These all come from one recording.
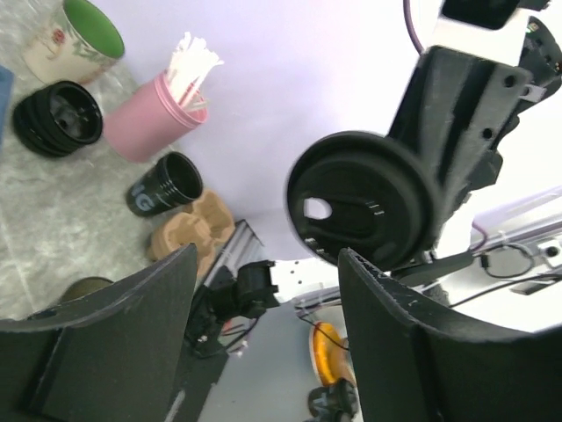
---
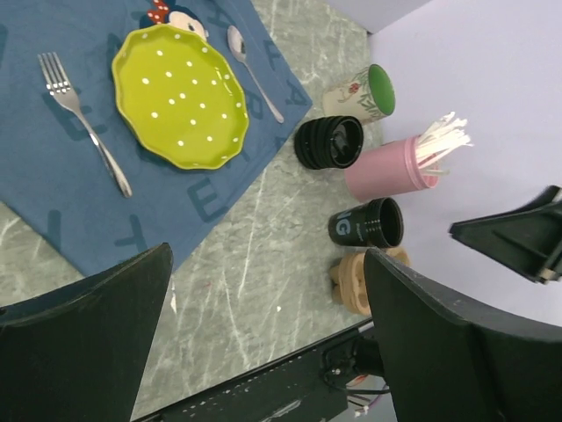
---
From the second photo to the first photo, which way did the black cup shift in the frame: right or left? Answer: Left
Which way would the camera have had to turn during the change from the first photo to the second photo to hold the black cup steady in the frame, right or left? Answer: Right
